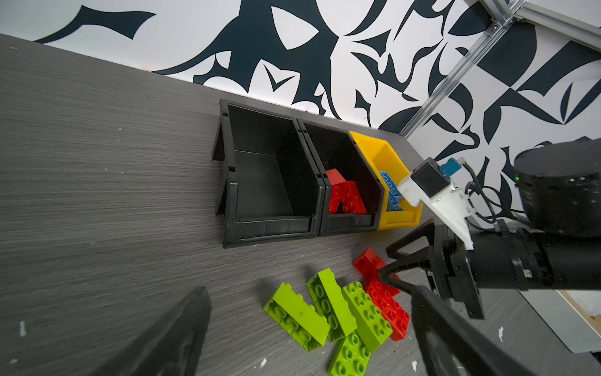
depth from camera for the point at <287, 336>
A. 38.5 cm
B. 22.0 cm
Answer: B
Nearer to camera: the point at <518, 236>, or the point at <534, 356>?
A. the point at <534, 356>
B. the point at <518, 236>
Answer: B
how much farther is the point at <293, 83> compared to the point at <137, 70>
A. 18.2 cm
B. 10.3 cm
Answer: A
What's the depth to the point at <499, 358>?
A. 8.9 cm
B. 4.5 cm
C. 6.3 cm
Answer: C
Is the point at <115, 127> more distant from the camera than 16 cm?
A. Yes
B. No
Answer: A
need distance the point at <518, 236> to the point at <287, 336>
A. 54.0 cm
B. 115.9 cm
C. 248.6 cm
D. 25.2 cm
Answer: D
Between the point at <293, 83> and the point at <534, 356>, how far is it?
A. 123.1 cm
B. 41.4 cm
C. 71.4 cm
D. 24.0 cm
Answer: C
Length of the straight line joining the point at <137, 70> and the point at <499, 358>?
A. 53.3 cm
B. 27.2 cm
C. 104.4 cm
D. 13.9 cm
Answer: A
